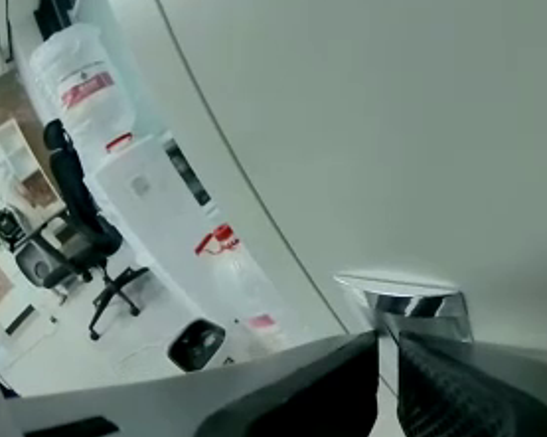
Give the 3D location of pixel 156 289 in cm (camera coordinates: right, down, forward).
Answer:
(-80.7, 47.8, 214.1)

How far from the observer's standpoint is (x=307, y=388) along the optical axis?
77 mm

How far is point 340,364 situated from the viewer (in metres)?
0.089

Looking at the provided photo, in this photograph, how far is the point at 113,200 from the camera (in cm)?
111.2

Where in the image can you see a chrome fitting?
(403, 295)

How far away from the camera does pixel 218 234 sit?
3.314 ft

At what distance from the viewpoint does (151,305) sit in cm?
200.1

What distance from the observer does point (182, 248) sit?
4.086 ft

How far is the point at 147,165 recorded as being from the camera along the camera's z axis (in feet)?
3.882

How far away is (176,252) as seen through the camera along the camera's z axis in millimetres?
1235

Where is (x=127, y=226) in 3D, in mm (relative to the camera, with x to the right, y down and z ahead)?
(-541, 33, 1151)
